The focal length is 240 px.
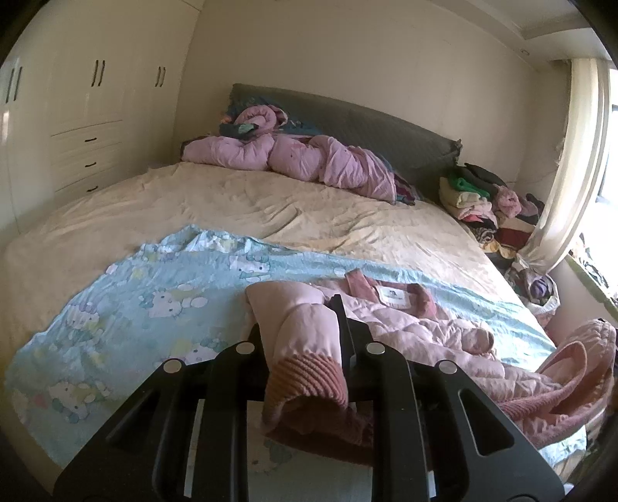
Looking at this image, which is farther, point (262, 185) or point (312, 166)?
point (312, 166)

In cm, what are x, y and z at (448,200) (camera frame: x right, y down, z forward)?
(110.8, -35.5, 162.0)

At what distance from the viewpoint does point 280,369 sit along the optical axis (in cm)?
6.7

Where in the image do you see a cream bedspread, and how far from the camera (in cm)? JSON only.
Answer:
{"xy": [270, 205], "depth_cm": 90.6}

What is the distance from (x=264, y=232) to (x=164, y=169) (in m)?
0.769

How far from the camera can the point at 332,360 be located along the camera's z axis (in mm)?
67

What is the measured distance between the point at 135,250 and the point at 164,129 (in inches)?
83.60

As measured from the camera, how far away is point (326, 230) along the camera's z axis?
2.642 feet

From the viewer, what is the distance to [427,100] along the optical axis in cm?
167.3

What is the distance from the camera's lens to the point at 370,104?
176.9cm

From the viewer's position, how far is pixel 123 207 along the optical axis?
62.0 centimetres

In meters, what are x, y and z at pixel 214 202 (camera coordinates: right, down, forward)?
(-0.347, -0.159, 0.820)

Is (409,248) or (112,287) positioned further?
(409,248)

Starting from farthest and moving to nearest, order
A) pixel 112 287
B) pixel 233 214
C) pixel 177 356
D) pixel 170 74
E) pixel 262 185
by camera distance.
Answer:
1. pixel 170 74
2. pixel 262 185
3. pixel 233 214
4. pixel 112 287
5. pixel 177 356

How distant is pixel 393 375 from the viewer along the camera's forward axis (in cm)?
6.2

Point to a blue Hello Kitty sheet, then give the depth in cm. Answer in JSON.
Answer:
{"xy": [155, 294], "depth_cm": 37.5}

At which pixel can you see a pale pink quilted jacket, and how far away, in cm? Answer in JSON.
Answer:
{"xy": [437, 328], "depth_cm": 36.9}

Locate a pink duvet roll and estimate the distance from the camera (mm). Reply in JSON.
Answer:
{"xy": [294, 155], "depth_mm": 1300}

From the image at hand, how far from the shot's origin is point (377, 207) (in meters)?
1.211

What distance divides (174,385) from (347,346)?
0.201 feet

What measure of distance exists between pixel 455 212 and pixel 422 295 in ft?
4.455
